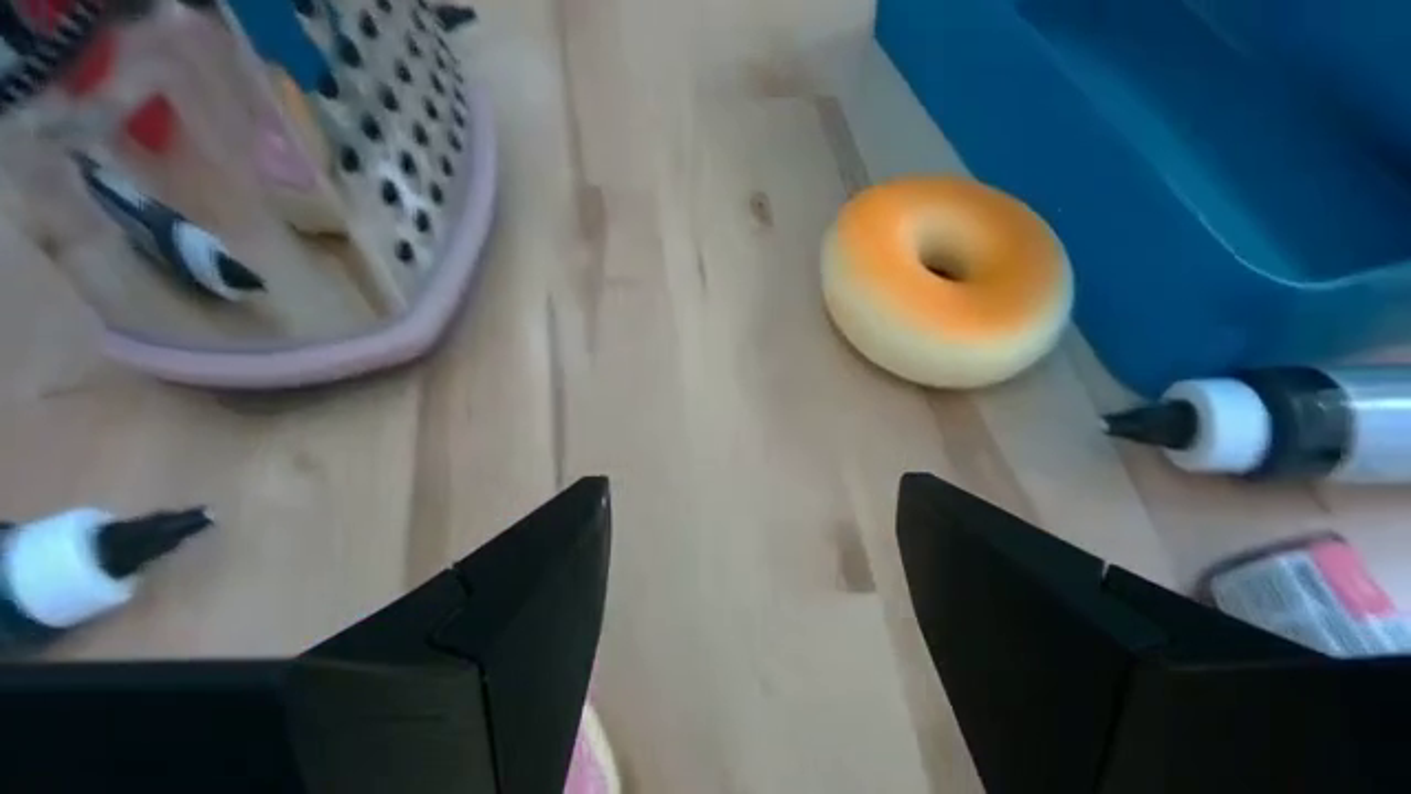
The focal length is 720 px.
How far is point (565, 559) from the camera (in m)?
0.081
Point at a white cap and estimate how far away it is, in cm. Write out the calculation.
Position in the image: (1226, 451)
Edge pixels: (1216, 380), (1216, 470)
Apparent span = 470 - 380 = 90 px
True span ≈ 2.6 cm
Depth = focal length × true span / apparent span = 720 × 2.6 / 90 = 20.8 cm
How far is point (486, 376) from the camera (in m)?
0.239
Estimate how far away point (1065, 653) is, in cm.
6.6
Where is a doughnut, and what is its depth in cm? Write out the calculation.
Position in the image: (949, 274)
Edge pixels: (823, 282), (1072, 282)
Apparent span = 1072 - 823 = 249 px
True span ≈ 7.9 cm
Depth = focal length × true span / apparent span = 720 × 7.9 / 249 = 22.8 cm
